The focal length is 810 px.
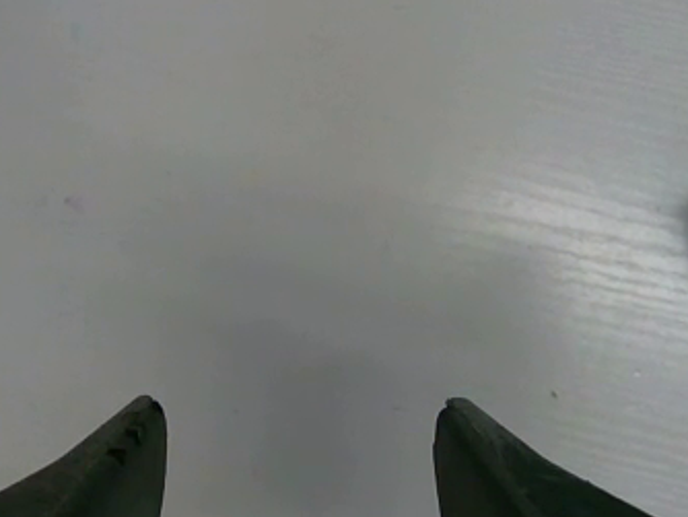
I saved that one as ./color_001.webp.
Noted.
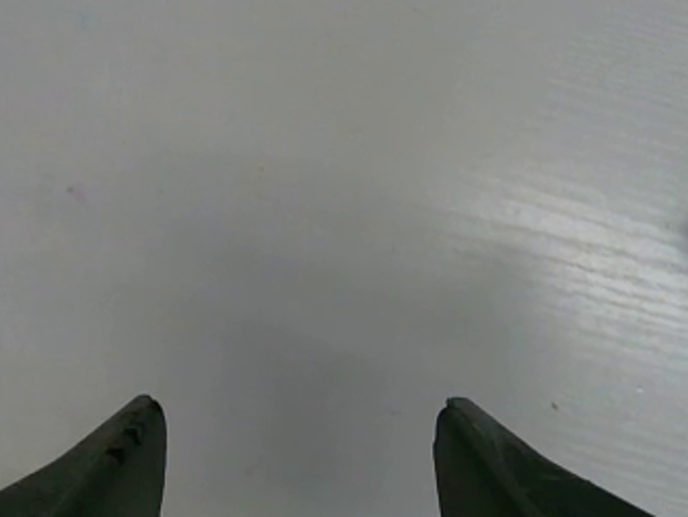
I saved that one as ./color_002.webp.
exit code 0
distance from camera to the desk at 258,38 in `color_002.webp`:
30.5 cm.
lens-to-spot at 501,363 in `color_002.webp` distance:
28.7 cm.
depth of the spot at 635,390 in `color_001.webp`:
28.1 cm.
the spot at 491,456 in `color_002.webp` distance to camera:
11.0 cm.
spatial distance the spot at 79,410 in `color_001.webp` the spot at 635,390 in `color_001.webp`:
21.1 cm.
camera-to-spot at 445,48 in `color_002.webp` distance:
29.3 cm.
